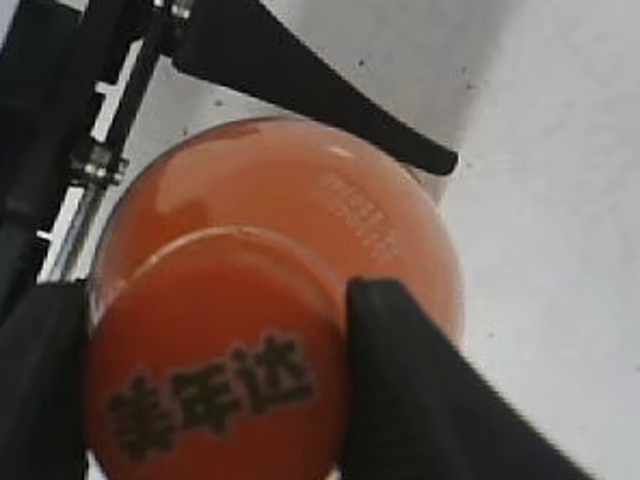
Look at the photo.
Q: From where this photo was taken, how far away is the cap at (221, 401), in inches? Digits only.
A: 4.3
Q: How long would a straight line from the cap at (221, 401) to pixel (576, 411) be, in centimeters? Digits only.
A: 26.2
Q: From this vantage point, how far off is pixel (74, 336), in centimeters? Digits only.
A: 10.5
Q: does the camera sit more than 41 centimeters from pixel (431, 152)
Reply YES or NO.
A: NO.
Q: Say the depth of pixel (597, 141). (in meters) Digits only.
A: 0.338
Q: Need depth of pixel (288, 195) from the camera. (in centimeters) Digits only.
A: 17.4
